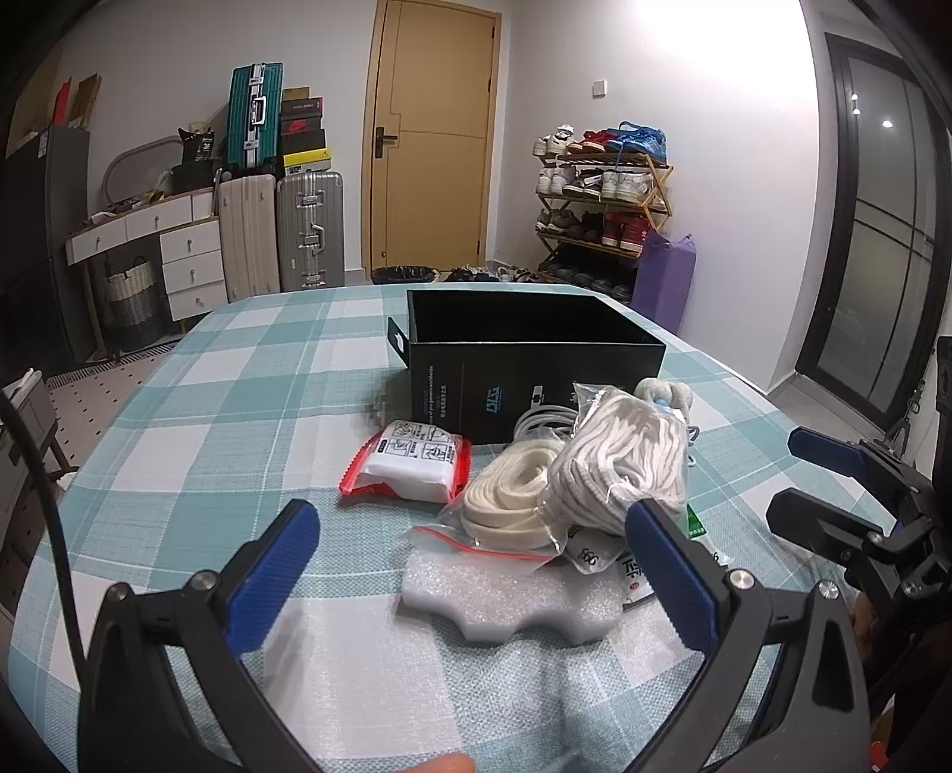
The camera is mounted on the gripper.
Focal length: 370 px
**A vertical line starts at the photo's centre and slides sideways. To reach a side edge without ever crossing the white plush toy, which way should it slide, left or right?**
left

**If this photo were mirrored horizontally, which would appear on the right, the white plush toy or the red-edged white packet at (411,461)?**
the red-edged white packet

